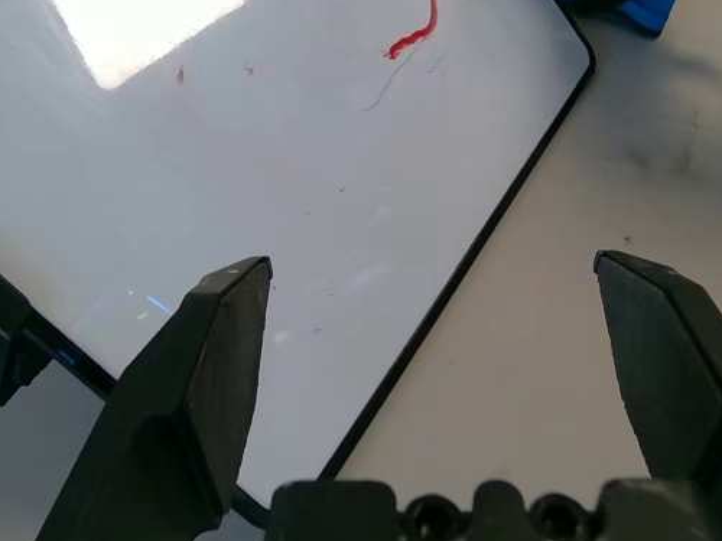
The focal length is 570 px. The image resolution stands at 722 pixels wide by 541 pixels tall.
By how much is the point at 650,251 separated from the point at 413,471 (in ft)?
0.47

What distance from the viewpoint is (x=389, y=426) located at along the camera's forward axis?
195 millimetres

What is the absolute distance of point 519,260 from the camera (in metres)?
0.24

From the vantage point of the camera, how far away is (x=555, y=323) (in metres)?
0.22

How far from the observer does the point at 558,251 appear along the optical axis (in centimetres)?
24.3

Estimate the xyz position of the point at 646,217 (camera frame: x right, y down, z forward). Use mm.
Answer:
(132, -25, 256)

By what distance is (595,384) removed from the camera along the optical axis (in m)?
0.20

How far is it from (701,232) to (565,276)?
0.07m

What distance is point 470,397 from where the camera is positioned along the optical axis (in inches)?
7.93

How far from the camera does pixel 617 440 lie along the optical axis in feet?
0.63

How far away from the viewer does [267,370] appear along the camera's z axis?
0.18 metres

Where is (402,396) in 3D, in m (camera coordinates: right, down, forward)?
(0.015, 0.044, 0.202)

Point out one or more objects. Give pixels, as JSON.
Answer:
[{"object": "eraser", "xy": [647, 6]}]

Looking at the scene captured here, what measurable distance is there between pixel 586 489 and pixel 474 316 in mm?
72

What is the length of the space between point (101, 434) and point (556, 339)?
17.8 cm
